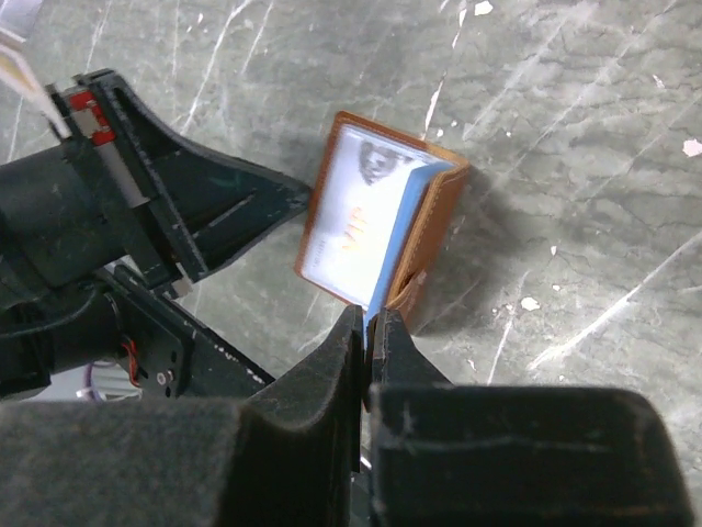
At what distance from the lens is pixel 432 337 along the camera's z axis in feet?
0.850

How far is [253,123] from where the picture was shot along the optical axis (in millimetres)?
317

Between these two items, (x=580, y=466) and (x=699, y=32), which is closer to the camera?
(x=580, y=466)

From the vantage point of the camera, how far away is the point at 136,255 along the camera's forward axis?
0.217 metres

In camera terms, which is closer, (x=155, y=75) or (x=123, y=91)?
(x=123, y=91)

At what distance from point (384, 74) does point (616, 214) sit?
0.455 ft

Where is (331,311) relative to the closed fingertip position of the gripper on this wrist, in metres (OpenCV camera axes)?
(-0.020, 0.012, 0.151)

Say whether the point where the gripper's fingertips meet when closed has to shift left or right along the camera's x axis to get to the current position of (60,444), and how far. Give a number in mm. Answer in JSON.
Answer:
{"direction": "left", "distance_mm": 28}

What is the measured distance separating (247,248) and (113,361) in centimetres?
24.8

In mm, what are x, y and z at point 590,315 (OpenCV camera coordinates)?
(110, 24, 208)

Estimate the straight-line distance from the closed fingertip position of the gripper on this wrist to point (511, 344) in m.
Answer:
0.113

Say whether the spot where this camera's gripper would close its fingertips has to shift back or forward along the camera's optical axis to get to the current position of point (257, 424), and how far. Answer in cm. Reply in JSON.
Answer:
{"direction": "back", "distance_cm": 11.0}

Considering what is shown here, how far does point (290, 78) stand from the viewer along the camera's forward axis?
29.3 cm

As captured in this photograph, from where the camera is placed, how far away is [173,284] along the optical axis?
228mm

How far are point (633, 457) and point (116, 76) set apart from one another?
227mm

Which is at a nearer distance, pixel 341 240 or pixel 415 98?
pixel 415 98

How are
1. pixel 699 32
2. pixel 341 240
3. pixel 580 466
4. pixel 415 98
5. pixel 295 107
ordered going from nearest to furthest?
1. pixel 580 466
2. pixel 699 32
3. pixel 415 98
4. pixel 341 240
5. pixel 295 107

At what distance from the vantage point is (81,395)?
0.496 m

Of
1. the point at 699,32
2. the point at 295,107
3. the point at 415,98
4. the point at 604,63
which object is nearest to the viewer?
the point at 699,32

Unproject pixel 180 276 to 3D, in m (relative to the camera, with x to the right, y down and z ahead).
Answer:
(-0.080, 0.006, 0.233)

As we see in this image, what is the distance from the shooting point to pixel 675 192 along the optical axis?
0.182m

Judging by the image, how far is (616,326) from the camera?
0.202 metres

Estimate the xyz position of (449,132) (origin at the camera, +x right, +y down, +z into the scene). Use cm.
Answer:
(5.0, -6.6, 23.7)

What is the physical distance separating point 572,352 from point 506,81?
0.430 ft

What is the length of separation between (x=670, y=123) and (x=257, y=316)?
0.270m

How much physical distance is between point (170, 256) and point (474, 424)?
0.224 metres

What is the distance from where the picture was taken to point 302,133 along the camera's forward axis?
0.294 meters
